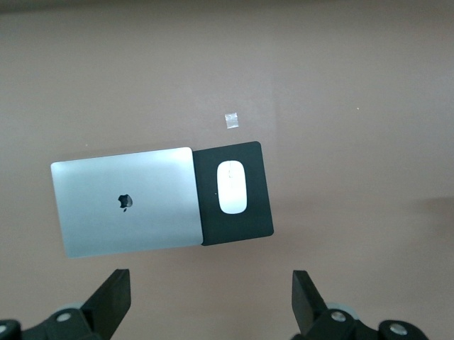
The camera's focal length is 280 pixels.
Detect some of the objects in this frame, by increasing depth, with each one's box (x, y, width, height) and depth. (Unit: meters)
1. silver tape piece: [225, 113, 14, 16]; 0.577 m
2. silver laptop: [51, 147, 152, 111]; 0.579 m
3. white computer mouse: [217, 160, 31, 54]; 0.587 m
4. black mouse pad: [193, 142, 81, 104]; 0.593 m

